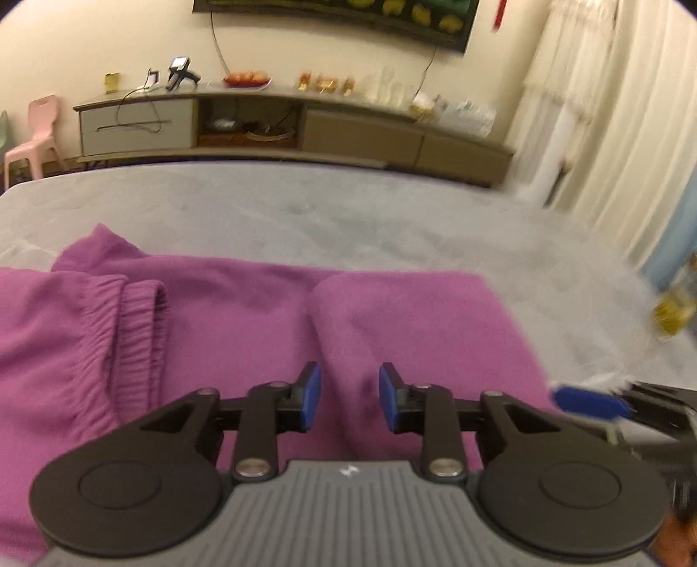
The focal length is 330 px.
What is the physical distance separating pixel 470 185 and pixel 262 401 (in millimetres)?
1913

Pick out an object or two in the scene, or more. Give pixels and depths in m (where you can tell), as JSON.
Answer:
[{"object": "glass jar", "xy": [673, 316]}, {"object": "grey table", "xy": [392, 218], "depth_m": 0.389}, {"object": "purple garment", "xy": [244, 314], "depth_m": 0.214}]

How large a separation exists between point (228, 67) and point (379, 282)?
1.742 metres

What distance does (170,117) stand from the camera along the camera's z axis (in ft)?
3.708

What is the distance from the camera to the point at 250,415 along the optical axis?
3.28 inches

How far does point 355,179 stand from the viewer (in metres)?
0.461

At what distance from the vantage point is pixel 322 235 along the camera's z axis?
0.325m

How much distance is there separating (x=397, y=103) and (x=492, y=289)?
1.557 m

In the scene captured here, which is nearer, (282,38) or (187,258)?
(187,258)

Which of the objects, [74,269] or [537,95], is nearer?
[74,269]

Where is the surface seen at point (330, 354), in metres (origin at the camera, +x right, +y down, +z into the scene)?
(-0.010, 0.029, 0.166)

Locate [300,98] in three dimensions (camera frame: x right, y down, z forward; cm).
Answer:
(-22.1, -88.7, 125.2)

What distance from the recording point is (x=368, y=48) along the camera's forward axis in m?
1.370

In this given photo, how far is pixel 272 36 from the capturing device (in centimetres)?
123.5

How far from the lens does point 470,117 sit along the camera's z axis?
1617 mm

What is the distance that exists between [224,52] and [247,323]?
1.742m

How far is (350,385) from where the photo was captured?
5.99 inches

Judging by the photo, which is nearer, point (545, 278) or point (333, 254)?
point (333, 254)
